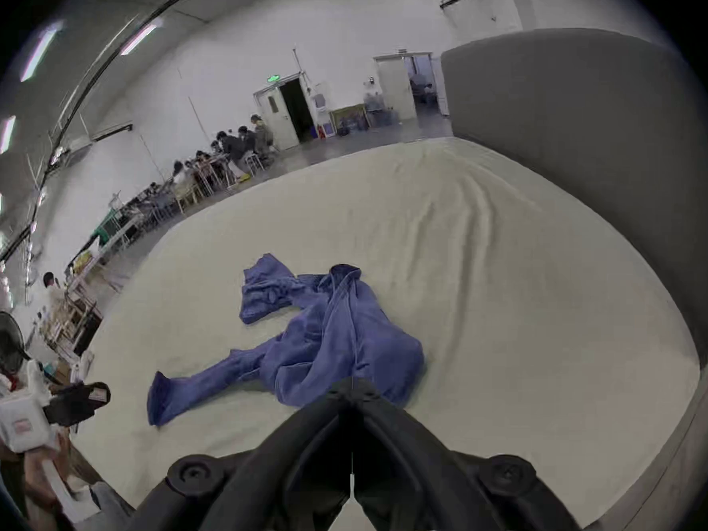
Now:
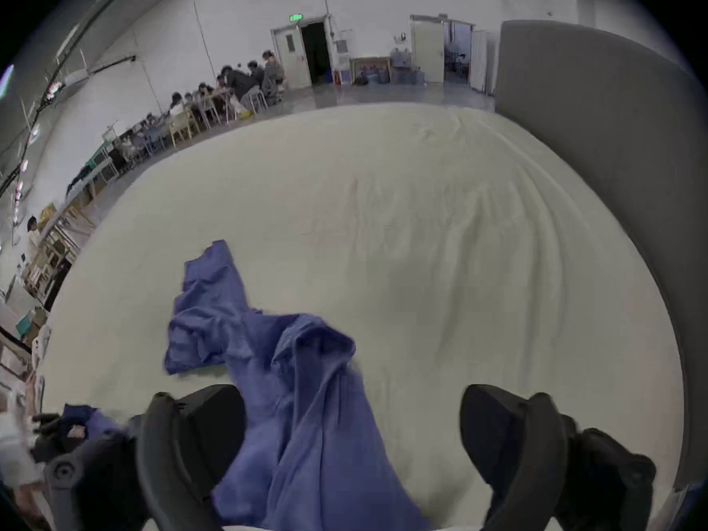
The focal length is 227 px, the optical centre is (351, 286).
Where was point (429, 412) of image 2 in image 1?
[410, 297]
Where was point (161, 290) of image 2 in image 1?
[228, 287]
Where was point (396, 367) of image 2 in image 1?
[387, 281]
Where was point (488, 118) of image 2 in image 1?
[446, 143]
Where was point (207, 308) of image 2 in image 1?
[271, 279]
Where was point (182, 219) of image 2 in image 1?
[231, 249]
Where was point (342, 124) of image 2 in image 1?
[335, 173]
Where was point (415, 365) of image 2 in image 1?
[398, 278]
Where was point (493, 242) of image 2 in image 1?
[440, 218]
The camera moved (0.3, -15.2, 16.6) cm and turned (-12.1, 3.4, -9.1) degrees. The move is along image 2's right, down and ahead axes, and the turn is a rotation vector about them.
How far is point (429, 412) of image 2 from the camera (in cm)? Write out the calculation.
Match in image 1: (410, 297)
Lens distortion: too large to triangulate
Depth ≈ 17.2 cm
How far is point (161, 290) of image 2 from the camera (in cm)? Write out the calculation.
Match in image 1: (228, 287)
Lens distortion: too large to triangulate
Depth ≈ 29.0 cm
